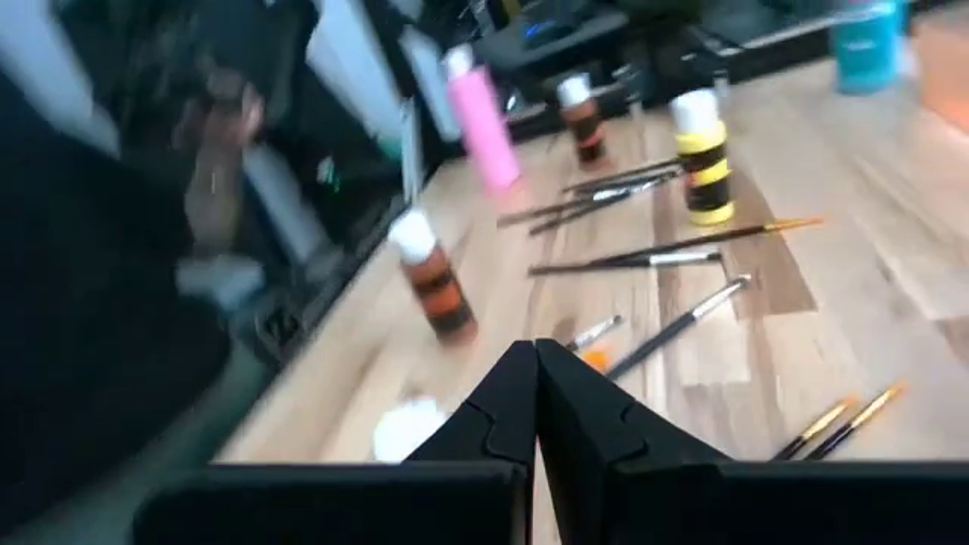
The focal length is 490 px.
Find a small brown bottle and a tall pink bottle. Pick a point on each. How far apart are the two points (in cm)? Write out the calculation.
Small brown bottle: at (426, 264), depth: about 34.0 cm
Tall pink bottle: at (473, 96), depth: about 55.6 cm
Gap in the image plane: about 19.6 cm
Depth gap = 55.6 - 34.0 = 21.6 cm
Total distance = sqrt(gap in the image plane^2 + depth gap^2) = sqrt(19.6^2 + 21.6^2) = 29.2 cm
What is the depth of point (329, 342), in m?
0.45
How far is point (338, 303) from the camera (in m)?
0.51
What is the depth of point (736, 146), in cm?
48.5
